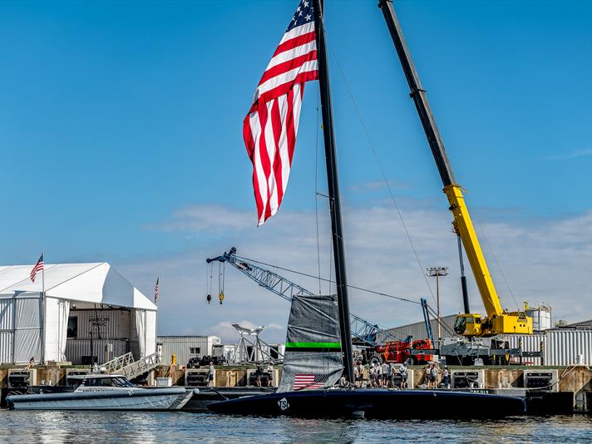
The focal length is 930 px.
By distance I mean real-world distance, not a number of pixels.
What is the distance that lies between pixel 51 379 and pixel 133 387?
33.8 feet

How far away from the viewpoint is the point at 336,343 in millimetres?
36177

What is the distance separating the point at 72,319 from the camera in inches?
2861

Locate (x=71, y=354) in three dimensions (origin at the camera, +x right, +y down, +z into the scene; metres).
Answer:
(-17.60, 10.41, 72.55)

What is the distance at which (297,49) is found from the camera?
35.6m

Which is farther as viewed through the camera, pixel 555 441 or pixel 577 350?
pixel 577 350

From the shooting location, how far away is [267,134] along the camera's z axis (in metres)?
34.5

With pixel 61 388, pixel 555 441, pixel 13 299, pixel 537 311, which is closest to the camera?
pixel 555 441

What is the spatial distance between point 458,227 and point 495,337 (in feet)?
23.0

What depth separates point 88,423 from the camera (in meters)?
39.2

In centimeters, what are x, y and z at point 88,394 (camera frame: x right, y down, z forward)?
(-1043, 868, 4648)

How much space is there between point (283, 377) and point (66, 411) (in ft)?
47.9

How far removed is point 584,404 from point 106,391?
2384 cm

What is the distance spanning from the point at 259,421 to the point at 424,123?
20.4 meters

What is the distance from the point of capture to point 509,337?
2359 inches

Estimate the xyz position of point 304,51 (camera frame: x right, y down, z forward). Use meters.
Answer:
(0.34, -6.56, 35.73)

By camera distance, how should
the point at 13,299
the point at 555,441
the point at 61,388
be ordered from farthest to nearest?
the point at 13,299
the point at 61,388
the point at 555,441

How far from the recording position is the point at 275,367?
53334mm

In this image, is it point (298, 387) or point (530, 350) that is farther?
point (530, 350)

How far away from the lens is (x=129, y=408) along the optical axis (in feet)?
152

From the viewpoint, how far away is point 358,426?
35374mm

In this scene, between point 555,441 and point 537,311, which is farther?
point 537,311

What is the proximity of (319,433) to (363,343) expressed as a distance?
4474cm
